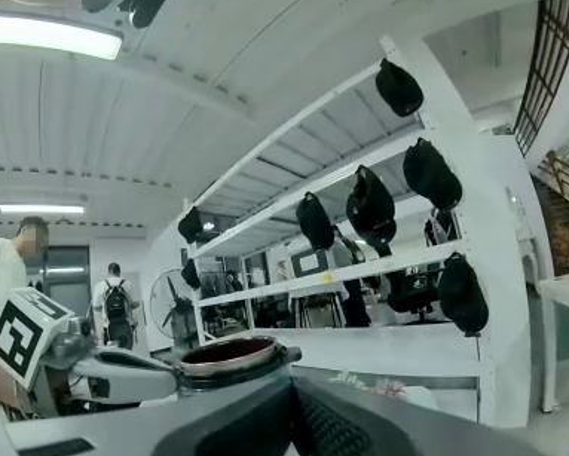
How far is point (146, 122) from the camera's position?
2.165m

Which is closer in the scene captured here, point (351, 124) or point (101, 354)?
point (101, 354)

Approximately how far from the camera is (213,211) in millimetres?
2168

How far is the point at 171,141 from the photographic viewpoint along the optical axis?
8.396ft

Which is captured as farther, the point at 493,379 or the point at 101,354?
the point at 493,379

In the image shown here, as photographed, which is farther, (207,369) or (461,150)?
(461,150)

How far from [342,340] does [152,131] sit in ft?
9.117

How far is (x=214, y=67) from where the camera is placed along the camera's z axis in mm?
1799

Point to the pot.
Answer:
(228, 354)

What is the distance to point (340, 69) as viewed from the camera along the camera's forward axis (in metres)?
1.779

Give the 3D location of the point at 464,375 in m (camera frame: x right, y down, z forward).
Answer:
(0.623, 0.481, 0.532)

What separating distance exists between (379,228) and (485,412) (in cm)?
79.7

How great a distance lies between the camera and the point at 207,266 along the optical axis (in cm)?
574.0

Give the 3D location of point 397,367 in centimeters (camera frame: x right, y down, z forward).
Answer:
(44.5, 53.5, 70.8)

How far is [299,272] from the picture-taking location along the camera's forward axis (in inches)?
51.43

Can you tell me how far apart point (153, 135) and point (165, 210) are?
2.096 m

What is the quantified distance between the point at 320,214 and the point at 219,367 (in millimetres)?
747

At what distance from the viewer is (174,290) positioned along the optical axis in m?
2.360
